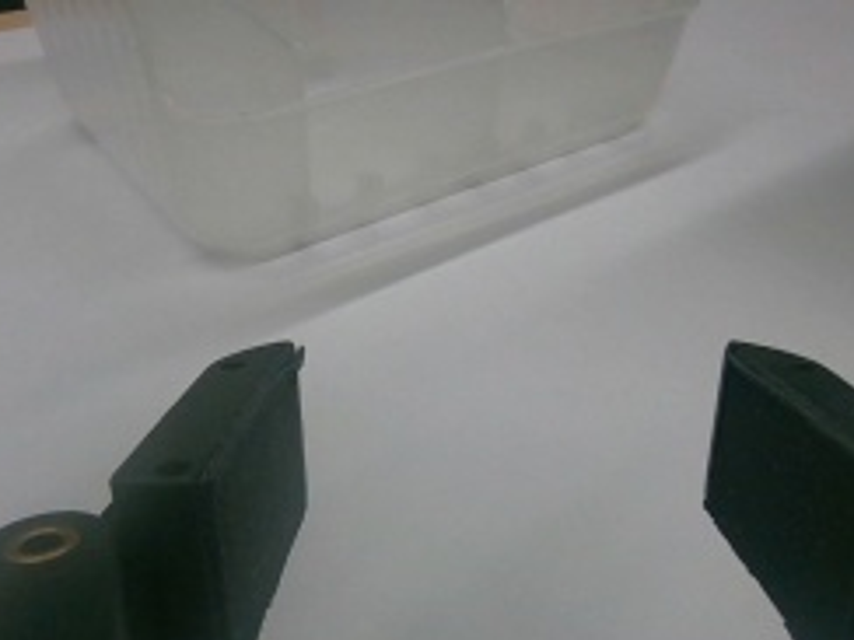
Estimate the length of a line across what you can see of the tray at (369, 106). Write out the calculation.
True size ≈ 21.7 cm
Edges: (85, 129), (635, 129)
Size in pixels = 635 - 85 = 550 px
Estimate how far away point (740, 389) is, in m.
0.10
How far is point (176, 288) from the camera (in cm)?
23.4
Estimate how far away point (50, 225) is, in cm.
25.1
